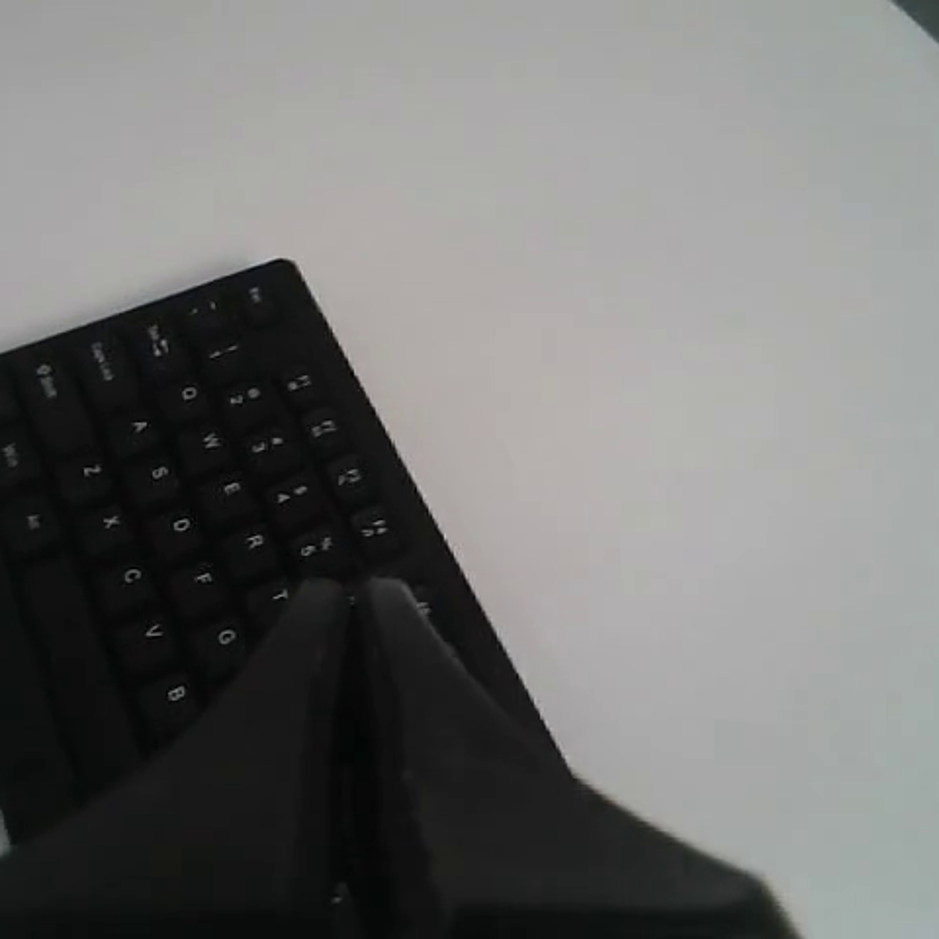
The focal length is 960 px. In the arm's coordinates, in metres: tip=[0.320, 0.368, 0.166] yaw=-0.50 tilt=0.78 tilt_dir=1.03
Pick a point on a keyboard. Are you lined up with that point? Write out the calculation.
Keyboard: at (139, 474)
Where the gripper would land, going straight down: (302, 799)
Gap right in the picture ≈ -0.055 m
Gap up in the picture ≈ 0.095 m
Picture right, in the arm's axes = (cos(yaw), sin(yaw)) = (cos(-0.50), sin(-0.50)) = (0.878, -0.479)
Picture up, in the arm's axes = (-sin(yaw), cos(yaw)) = (0.479, 0.878)
Move = gap right · picture right + gap up · picture up = -0.055 · (0.878, -0.479) + 0.095 · (0.479, 0.878) = (-0.003, 0.110) m
New position = tip + move = (0.320, 0.368) + (-0.003, 0.110) = (0.317, 0.478) m
Length of the move = √((-0.003)² + 0.110²) = 0.110 m
Lined up (within 0.02 m)? 0.110 ≥ 0.02, so no
